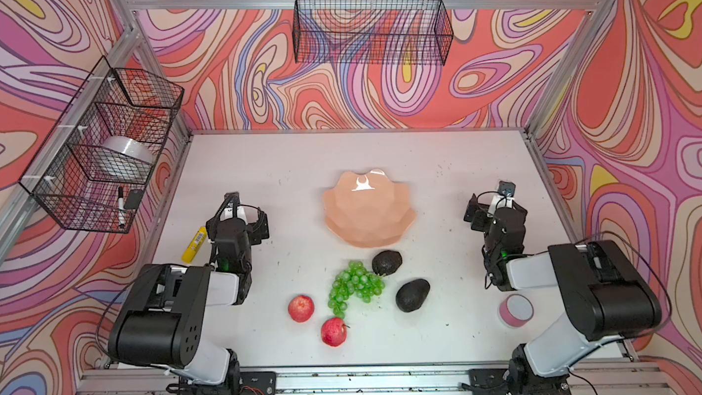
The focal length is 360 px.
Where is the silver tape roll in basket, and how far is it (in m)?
(117, 152), 0.701 m
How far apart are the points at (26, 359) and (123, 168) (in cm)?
36.3
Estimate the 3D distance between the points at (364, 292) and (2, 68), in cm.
79.9
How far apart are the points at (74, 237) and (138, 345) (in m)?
0.46
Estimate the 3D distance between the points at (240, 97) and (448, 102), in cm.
67.4
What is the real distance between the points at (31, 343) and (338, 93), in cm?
92.9
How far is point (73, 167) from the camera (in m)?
0.71
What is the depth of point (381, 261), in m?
0.88
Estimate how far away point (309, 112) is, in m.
1.22
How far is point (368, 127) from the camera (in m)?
1.27
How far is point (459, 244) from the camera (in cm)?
97.0
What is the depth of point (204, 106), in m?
1.20
